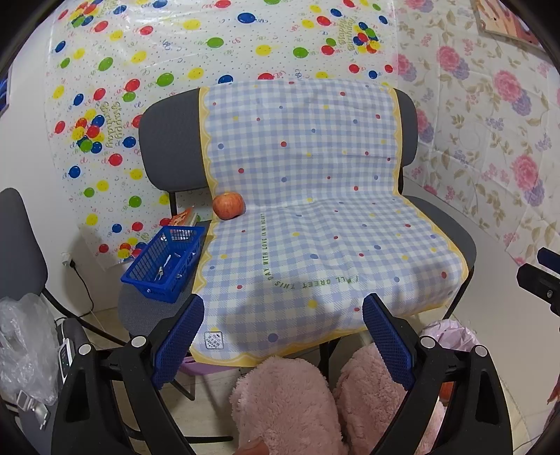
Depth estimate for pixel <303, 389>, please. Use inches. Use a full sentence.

In camera coordinates, pixel <303, 389> has a depth of 9.6in.

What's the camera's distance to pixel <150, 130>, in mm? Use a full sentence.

Along the camera's viewing axis, pixel <150, 130> is 449mm out.

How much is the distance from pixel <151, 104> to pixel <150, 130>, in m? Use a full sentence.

distance from pixel <151, 104> to pixel <150, 130> is roughly 0.112m

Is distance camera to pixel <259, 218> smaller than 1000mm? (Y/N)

Y

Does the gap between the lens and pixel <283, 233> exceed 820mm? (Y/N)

N

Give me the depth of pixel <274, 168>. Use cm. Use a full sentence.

Along the camera's viewing axis, pixel <274, 168> is 54.3cm out.

